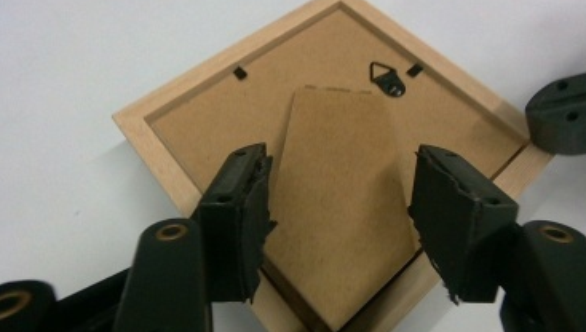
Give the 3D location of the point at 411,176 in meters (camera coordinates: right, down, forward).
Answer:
(0.038, 0.003, 0.109)

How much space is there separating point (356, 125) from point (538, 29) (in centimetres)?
15.5

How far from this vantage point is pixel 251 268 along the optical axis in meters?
0.077

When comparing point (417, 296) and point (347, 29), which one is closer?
point (417, 296)

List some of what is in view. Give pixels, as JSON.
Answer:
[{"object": "black hanger hook", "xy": [387, 79]}]

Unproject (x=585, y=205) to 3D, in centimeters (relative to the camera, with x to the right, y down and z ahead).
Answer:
(12.6, 1.7, 14.3)

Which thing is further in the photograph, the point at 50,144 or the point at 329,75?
the point at 50,144

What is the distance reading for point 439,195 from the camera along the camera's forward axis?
0.077 meters

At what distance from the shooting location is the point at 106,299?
0.206 feet

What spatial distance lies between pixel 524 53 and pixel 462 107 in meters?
0.085

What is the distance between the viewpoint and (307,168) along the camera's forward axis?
0.340ft

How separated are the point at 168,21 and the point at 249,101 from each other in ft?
0.328

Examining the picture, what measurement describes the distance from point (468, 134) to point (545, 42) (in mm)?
109

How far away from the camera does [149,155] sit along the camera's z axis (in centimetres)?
12.4

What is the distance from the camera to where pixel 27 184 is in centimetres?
15.7

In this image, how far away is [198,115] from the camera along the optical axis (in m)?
0.135

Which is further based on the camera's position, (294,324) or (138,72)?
(138,72)

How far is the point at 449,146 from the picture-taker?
126 mm
